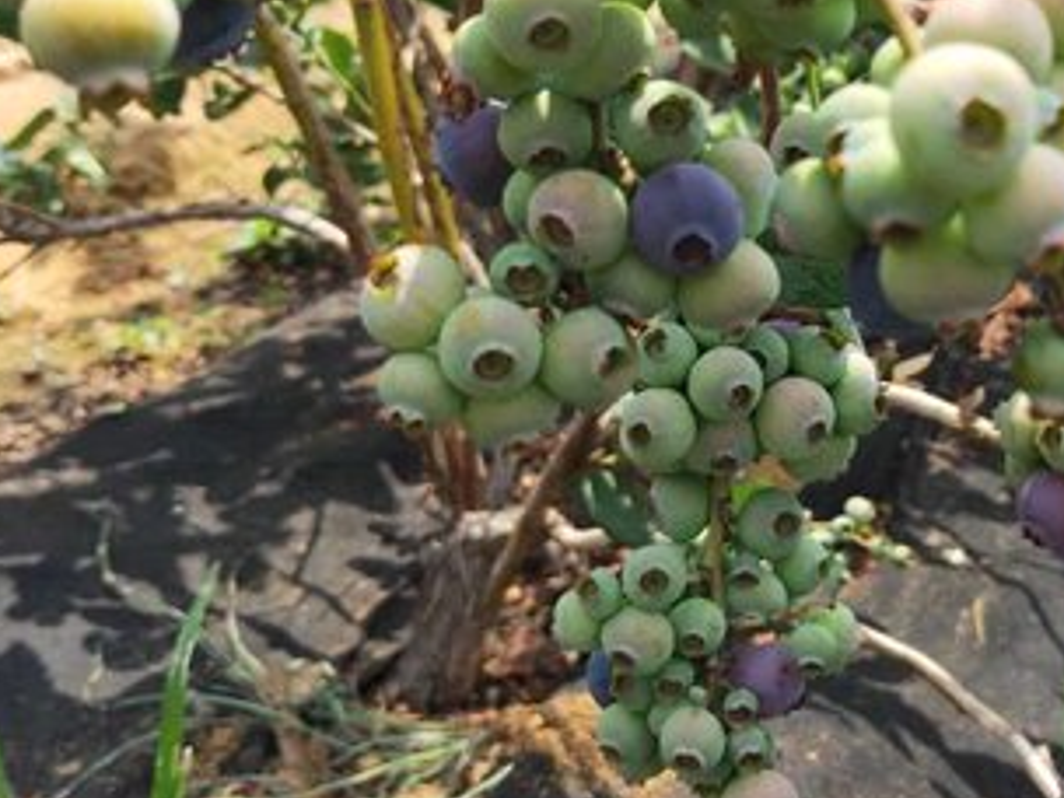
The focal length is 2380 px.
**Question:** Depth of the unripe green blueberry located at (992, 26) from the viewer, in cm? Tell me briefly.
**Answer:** Measured from the camera, the unripe green blueberry located at (992, 26) is 21.5 centimetres away.

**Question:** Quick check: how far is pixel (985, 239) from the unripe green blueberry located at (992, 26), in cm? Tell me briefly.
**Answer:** The distance separating pixel (985, 239) and the unripe green blueberry located at (992, 26) is roughly 1.9 centimetres.

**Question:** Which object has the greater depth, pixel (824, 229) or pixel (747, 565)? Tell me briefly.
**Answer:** Between pixel (824, 229) and pixel (747, 565), the object deeper in the scene is pixel (747, 565).

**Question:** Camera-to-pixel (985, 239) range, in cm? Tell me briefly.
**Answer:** The camera sees pixel (985, 239) at a depth of 21.5 centimetres.

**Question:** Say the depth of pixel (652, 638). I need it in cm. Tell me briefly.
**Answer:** In this image, the depth of pixel (652, 638) is roughly 40.4 centimetres.

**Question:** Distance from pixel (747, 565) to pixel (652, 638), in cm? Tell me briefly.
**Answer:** The direct distance between pixel (652, 638) and pixel (747, 565) works out to 2.2 centimetres.

